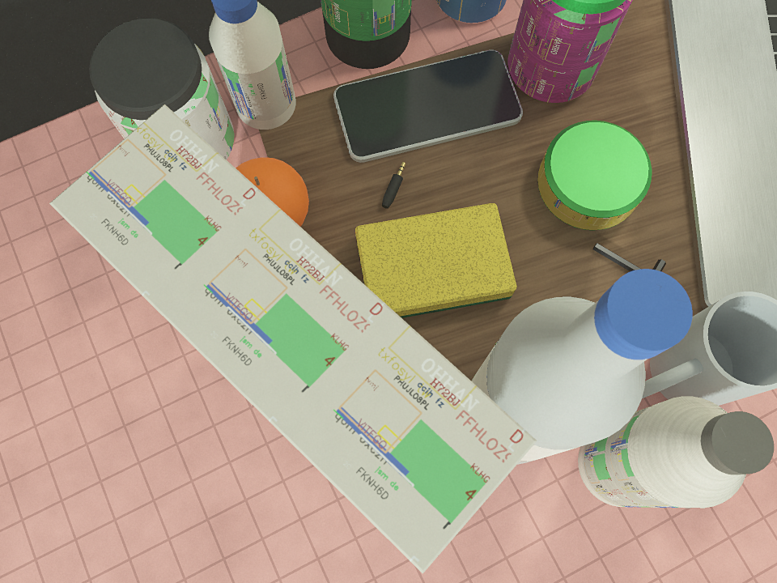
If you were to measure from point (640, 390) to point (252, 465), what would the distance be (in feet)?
0.99

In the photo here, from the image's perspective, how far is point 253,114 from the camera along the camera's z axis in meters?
0.59

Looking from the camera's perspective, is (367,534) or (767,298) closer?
(767,298)

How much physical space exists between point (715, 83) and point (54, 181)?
0.57m

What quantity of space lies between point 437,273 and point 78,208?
323 mm

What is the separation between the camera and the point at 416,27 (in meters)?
0.64

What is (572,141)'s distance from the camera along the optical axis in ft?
1.86

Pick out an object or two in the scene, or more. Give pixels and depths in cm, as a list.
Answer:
- mug (731,346): 54.1 cm
- bottle (583,359): 29.3 cm

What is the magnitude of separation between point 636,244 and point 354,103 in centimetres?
26.3

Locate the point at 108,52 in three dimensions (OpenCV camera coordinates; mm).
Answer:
(-197, -168, 500)

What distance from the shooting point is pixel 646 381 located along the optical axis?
0.48 metres

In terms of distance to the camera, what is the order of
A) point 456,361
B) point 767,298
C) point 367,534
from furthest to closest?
point 456,361 → point 367,534 → point 767,298

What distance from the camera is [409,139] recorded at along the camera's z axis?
0.60 meters

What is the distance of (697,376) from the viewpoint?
0.48 meters

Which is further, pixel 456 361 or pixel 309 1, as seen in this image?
pixel 309 1

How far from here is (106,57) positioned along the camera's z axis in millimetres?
499

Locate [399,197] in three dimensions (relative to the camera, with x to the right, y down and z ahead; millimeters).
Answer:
(9, -78, 592)

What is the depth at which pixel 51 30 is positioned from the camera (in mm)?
922
